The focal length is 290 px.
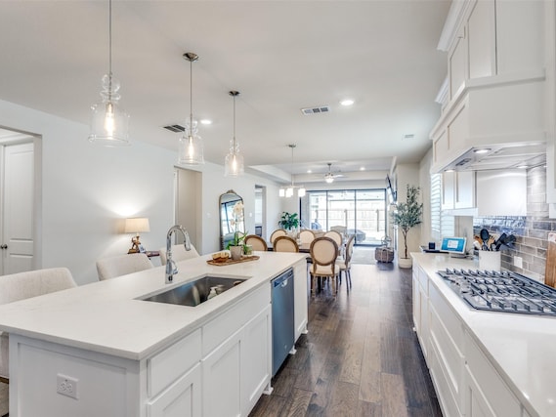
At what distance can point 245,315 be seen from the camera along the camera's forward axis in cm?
183

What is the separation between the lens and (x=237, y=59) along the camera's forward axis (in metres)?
2.41

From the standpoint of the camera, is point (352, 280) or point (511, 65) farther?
point (352, 280)

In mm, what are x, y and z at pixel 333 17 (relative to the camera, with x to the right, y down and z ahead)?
(368, -1268, 1904)

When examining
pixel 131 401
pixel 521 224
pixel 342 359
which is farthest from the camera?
pixel 342 359

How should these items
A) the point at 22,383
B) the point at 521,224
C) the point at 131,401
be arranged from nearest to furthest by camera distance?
1. the point at 131,401
2. the point at 22,383
3. the point at 521,224

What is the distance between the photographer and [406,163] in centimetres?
730

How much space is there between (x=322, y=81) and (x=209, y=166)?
185 inches

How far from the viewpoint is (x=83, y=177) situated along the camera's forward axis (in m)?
4.05

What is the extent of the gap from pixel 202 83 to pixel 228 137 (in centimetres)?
196

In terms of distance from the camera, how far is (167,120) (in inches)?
156

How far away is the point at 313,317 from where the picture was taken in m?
3.79

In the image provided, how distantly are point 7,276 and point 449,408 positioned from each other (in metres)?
2.79

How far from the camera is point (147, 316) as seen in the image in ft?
4.38

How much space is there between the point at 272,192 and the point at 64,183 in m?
7.76

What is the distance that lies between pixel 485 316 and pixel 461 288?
1.45 ft

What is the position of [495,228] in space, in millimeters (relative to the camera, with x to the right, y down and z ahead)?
(2025, 182, 2686)

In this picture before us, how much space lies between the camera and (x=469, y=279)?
1.99 meters

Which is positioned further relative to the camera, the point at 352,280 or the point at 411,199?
the point at 411,199

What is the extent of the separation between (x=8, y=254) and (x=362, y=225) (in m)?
10.6

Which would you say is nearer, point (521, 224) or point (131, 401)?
point (131, 401)

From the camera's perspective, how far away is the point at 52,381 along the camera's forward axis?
1.19 meters

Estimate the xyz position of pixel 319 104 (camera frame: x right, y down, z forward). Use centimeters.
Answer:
(49, -124, 343)
